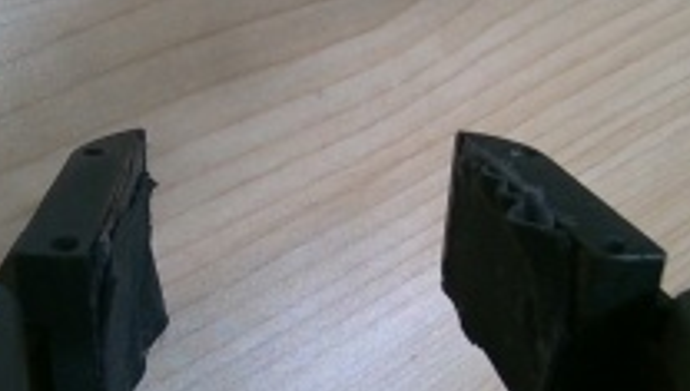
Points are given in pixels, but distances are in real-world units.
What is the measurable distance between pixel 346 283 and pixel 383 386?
25mm

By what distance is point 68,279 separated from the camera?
0.072 m

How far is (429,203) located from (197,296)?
59 mm

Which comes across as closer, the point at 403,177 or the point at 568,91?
the point at 403,177

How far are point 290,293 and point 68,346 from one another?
0.076m

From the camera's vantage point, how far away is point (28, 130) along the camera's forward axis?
0.116 m

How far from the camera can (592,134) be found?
0.196 metres

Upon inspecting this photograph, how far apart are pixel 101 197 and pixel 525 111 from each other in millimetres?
124

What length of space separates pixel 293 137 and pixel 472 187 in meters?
0.057

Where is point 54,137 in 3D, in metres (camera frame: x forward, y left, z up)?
(0.119, 0.050, 0.010)

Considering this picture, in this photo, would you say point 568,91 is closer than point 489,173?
No

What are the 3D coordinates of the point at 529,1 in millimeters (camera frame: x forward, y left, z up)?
(182, -44, 47)

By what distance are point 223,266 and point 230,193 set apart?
0.56 inches

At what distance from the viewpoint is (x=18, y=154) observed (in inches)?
4.53

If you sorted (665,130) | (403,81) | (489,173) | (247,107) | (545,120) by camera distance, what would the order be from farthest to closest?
(665,130) > (545,120) > (403,81) > (247,107) > (489,173)

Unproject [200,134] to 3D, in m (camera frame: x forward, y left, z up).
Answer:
(0.134, 0.027, 0.012)

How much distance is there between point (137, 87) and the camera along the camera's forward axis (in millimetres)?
127

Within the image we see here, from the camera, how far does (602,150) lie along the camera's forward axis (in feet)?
0.651

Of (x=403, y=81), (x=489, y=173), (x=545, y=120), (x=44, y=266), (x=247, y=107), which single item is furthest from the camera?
(x=545, y=120)

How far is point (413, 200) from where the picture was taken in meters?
0.164

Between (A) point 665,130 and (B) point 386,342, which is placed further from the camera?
(A) point 665,130

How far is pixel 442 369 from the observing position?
17.1 cm

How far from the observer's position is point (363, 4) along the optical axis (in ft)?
0.507
